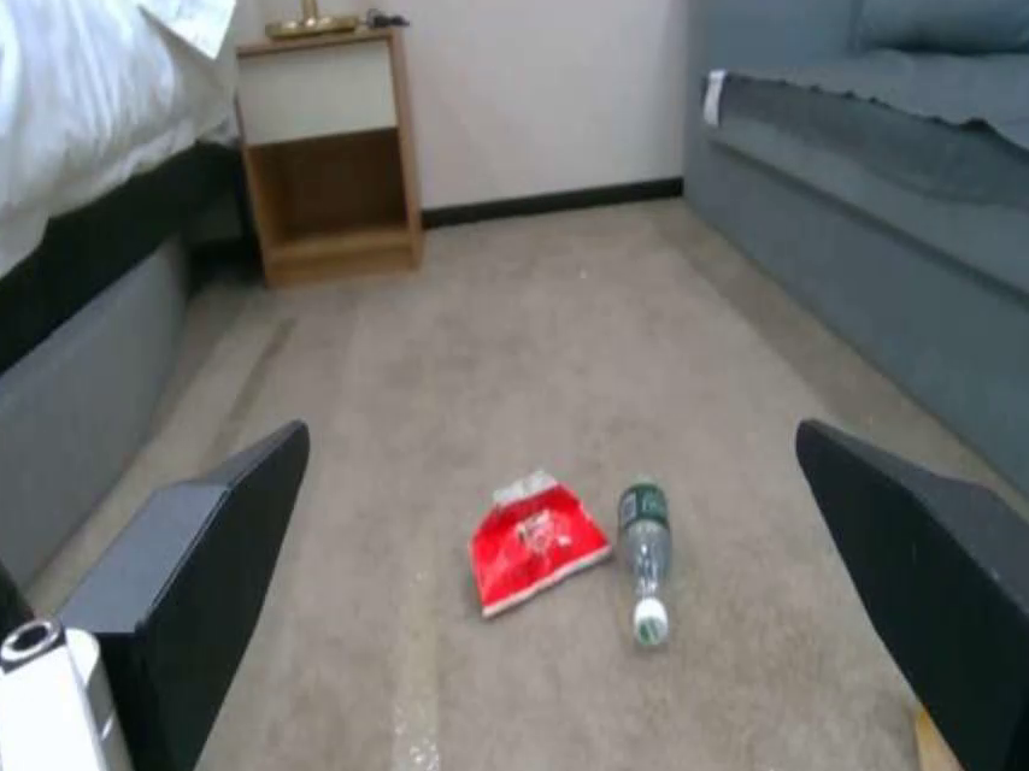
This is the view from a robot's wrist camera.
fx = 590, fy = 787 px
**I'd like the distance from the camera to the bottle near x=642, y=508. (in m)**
0.651

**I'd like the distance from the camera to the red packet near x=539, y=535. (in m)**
0.673

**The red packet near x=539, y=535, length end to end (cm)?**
14.4

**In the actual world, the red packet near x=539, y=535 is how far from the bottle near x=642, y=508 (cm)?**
11.8

